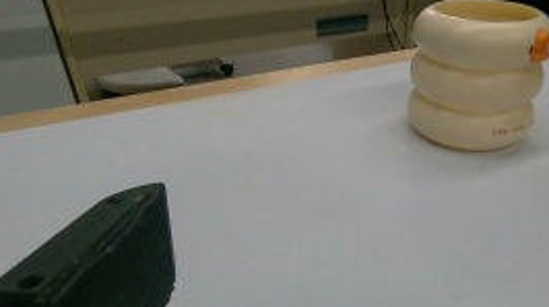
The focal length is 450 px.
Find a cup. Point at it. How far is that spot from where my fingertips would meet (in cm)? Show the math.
Where the fingertips would meet: at (372, 198), depth ≈ 11.2 cm
Cup: at (479, 75), depth ≈ 31.6 cm
Forward = object depth - fingertip depth = 31.6 - 11.2 = 20.4 cm
Right of the fingertips ≈ 9.6 cm
Down from the fingertips ≈ -7.6 cm
Straight-line distance = √(forward² + right² + down²) = √(20.4² + 9.6² + (-7.6)²) = 23.8 cm
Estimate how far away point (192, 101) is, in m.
0.438
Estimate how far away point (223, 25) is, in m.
1.456
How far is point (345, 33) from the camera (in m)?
1.672
